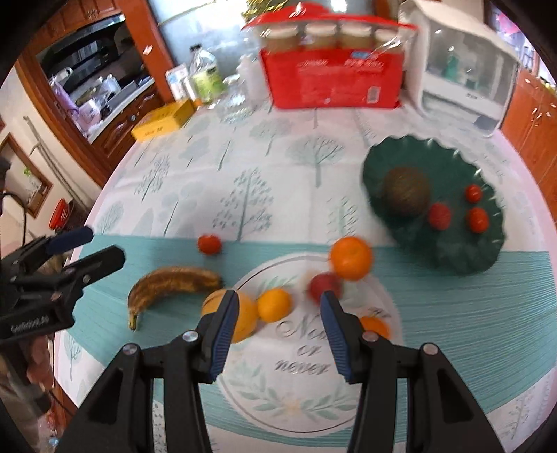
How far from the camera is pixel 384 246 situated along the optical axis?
229 millimetres

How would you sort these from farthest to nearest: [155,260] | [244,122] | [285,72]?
1. [244,122]
2. [285,72]
3. [155,260]

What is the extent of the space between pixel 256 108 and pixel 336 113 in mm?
189

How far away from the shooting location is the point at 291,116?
390 mm

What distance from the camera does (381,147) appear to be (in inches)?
10.79

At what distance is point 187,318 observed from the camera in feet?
0.743

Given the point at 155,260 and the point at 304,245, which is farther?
the point at 155,260

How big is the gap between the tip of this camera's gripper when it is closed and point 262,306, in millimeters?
74

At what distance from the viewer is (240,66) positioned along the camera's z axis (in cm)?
37.8

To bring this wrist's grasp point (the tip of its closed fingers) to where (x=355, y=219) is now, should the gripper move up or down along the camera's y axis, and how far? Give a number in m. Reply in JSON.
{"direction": "up", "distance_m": 0.061}

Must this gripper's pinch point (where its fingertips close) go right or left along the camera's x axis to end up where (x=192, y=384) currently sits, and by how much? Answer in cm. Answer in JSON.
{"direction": "left", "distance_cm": 3.0}

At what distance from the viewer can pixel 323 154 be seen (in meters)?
0.316

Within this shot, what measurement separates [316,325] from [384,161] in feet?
0.796

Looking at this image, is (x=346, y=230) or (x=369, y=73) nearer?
(x=346, y=230)

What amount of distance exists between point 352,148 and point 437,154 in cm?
15.2

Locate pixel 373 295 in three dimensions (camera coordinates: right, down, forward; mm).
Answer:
(100, 60, 206)

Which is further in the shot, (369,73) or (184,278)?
(369,73)

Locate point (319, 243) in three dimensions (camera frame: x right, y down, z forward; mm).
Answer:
(47, 4, 245)

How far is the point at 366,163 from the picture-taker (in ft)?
0.856

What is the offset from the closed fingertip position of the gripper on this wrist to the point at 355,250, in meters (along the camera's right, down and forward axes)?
(0.073, -0.026, 0.067)

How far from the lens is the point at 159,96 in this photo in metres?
1.313

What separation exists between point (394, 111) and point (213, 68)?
0.454m

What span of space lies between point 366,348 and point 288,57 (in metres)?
0.422

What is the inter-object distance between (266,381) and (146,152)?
0.567 meters

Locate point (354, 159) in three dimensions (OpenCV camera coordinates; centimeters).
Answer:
(11.7, -12.6, 30.2)

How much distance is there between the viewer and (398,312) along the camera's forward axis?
191 millimetres

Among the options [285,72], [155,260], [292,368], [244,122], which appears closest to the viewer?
[292,368]
